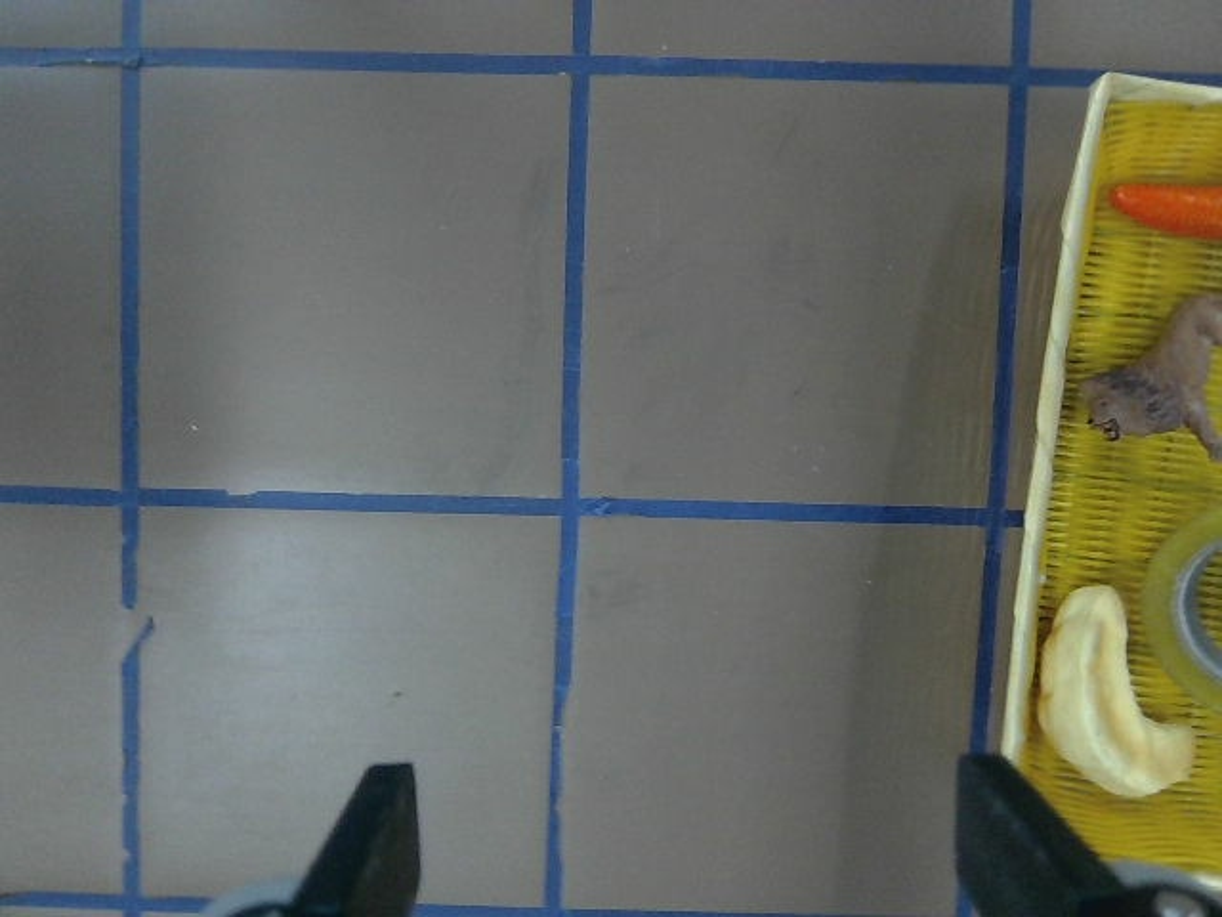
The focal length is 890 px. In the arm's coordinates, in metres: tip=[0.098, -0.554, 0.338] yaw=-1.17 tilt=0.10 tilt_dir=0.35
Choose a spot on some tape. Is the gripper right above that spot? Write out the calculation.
Tape: at (1180, 640)
Spot straight below the gripper: (639, 564)
Offset right in the image: about 0.283 m
Offset up in the image: about -0.043 m
Image right, in the arm's axes = (cos(yaw), sin(yaw)) = (cos(-1.17), sin(-1.17)) = (0.390, -0.921)
Image up, in the arm's axes = (-sin(yaw), cos(yaw)) = (0.921, 0.390)
Move = offset right * image right + offset up * image up = 0.283 * (0.390, -0.921) + (-0.043) * (0.921, 0.390) = (0.071, -0.277) m
New position = tip + move = (0.098, -0.554) + (0.071, -0.277) = (0.169, -0.831) m
Distance to move = sqrt(0.071^2 + (-0.277)^2) = 0.286 m
Lined up (within 0.02 m)? 0.286 >= 0.02, so no
